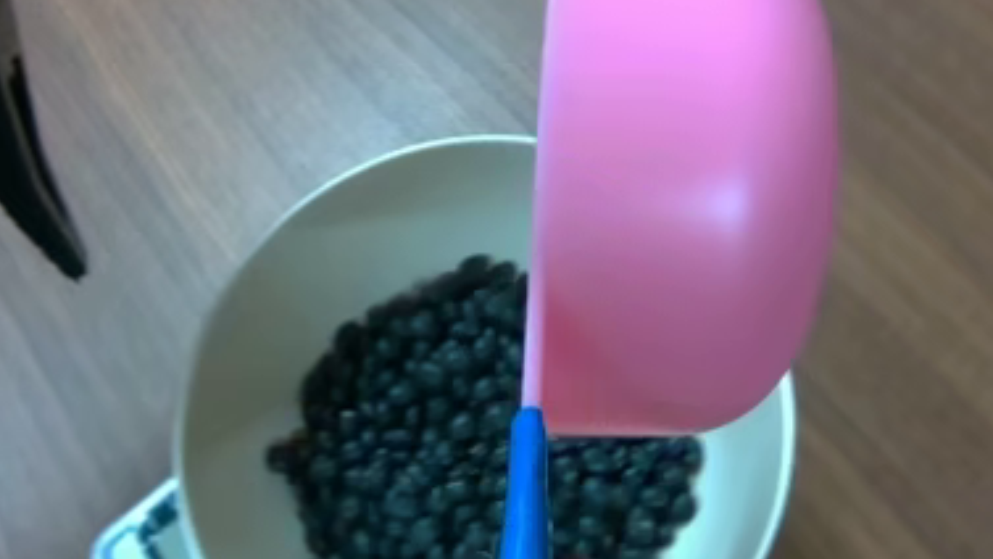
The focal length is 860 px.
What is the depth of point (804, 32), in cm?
10.8
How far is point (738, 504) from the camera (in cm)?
23.9
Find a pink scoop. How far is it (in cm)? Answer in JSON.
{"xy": [686, 114], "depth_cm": 10.2}
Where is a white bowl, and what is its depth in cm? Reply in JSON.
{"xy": [428, 206], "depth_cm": 28.4}
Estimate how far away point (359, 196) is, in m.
0.269
